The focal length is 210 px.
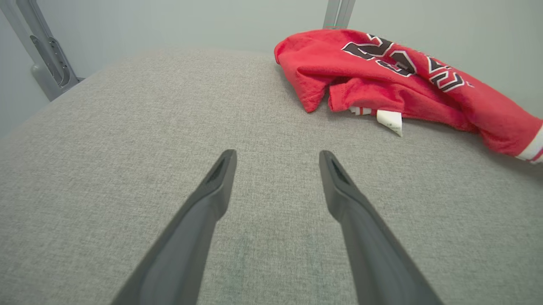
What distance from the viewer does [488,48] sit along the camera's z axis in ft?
2.053

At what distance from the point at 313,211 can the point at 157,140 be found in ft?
0.525

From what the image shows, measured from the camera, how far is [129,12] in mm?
651

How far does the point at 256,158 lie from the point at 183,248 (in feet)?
0.442

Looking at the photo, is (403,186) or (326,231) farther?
(403,186)

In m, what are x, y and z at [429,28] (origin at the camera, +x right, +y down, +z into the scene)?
(0.485, -0.360, 0.609)

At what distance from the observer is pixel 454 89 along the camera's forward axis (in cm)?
21.7

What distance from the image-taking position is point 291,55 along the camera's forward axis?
272 millimetres

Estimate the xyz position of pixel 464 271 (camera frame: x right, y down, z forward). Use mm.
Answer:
(140, 91, 142)

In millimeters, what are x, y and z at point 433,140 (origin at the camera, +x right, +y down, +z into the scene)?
(186, -7, 232)

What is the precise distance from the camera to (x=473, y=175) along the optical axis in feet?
0.654

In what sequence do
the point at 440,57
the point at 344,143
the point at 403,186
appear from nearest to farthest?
the point at 403,186 < the point at 344,143 < the point at 440,57

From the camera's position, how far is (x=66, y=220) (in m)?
0.144

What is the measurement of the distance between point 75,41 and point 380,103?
103.6cm

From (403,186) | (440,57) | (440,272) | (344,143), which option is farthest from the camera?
(440,57)

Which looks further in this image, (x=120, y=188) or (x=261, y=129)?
(x=261, y=129)

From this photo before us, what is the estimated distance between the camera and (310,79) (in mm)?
239

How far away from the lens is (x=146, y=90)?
0.265m

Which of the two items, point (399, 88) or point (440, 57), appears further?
point (440, 57)

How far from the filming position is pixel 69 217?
0.146m

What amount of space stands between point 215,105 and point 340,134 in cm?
14.7

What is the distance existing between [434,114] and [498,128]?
0.193 feet

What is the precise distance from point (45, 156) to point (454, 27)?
94.7cm
